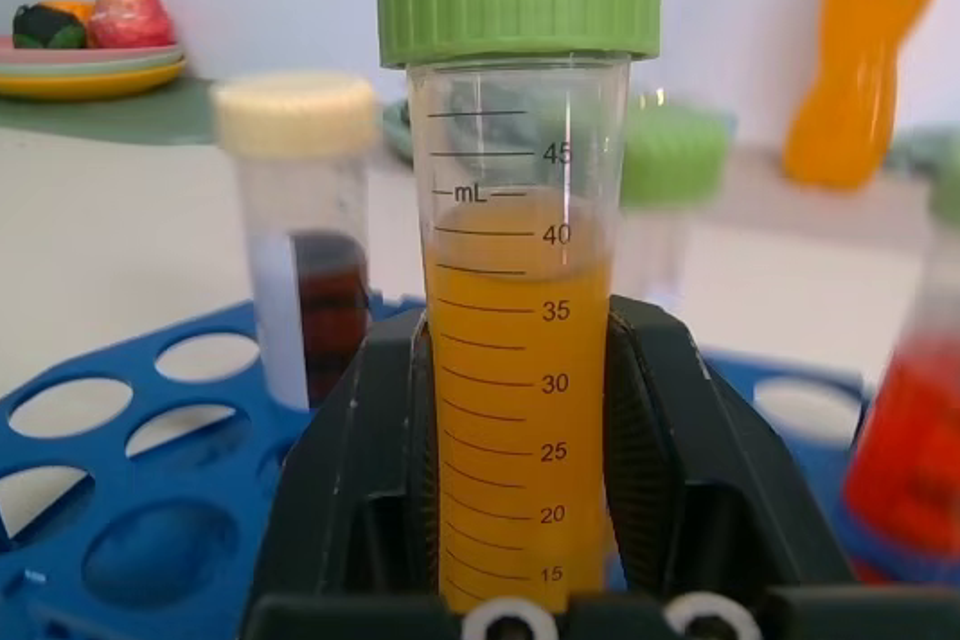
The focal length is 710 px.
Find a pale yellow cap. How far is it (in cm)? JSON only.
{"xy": [281, 114], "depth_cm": 13.8}
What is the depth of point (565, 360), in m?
0.09
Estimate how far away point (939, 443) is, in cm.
13.4
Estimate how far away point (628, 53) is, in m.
0.08
